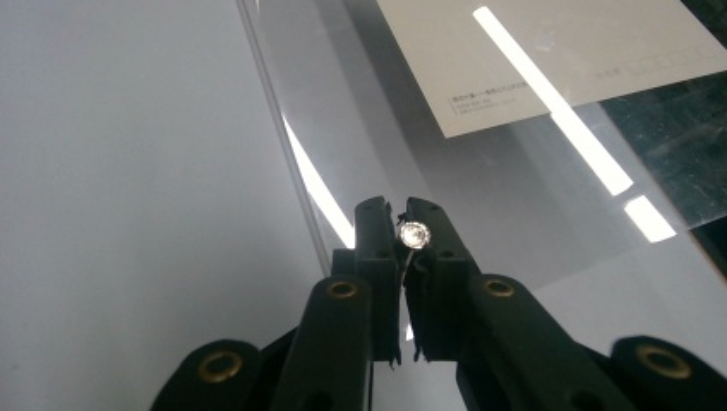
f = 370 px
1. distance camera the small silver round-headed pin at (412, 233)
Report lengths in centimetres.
8.5 centimetres.
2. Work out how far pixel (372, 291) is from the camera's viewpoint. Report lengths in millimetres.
76 millimetres.
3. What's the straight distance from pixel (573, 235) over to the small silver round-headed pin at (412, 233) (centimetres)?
19.9 centimetres.
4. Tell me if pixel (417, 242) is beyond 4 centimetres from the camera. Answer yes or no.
Yes.
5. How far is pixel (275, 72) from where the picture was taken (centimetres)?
16.8 centimetres.
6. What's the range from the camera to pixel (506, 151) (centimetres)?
24.3 centimetres.
